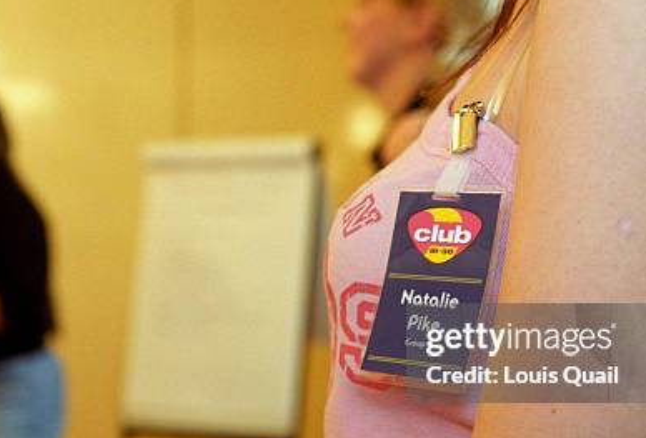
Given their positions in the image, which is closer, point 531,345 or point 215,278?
point 531,345

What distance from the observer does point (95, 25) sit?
16.1 feet

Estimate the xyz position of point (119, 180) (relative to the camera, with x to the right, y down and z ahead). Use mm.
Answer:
(-913, -171, 4977)

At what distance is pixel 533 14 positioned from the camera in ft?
2.09

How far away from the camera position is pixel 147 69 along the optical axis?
5042mm

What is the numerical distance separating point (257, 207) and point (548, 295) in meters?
2.61

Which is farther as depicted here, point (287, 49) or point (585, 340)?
point (287, 49)

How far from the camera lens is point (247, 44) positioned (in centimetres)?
511

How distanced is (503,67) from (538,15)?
87 mm

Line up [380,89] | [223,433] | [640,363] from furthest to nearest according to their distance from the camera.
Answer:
1. [223,433]
2. [380,89]
3. [640,363]

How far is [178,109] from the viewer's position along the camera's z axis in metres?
5.10

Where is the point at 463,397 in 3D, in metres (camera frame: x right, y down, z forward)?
(0.07, 0.09, 0.57)

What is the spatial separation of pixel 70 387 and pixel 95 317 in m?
0.33

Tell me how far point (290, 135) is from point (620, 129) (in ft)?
15.2

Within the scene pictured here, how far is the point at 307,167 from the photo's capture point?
301 centimetres

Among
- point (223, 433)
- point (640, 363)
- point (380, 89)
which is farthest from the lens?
point (223, 433)

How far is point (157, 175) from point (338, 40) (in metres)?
2.03

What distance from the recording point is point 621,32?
1.57 ft

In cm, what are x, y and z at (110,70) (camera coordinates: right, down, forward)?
(-95, -66, 498)

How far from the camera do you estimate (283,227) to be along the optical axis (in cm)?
303

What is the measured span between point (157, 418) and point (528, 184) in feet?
9.12

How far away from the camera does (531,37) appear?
1.91 feet

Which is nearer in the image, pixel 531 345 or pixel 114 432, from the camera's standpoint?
pixel 531 345
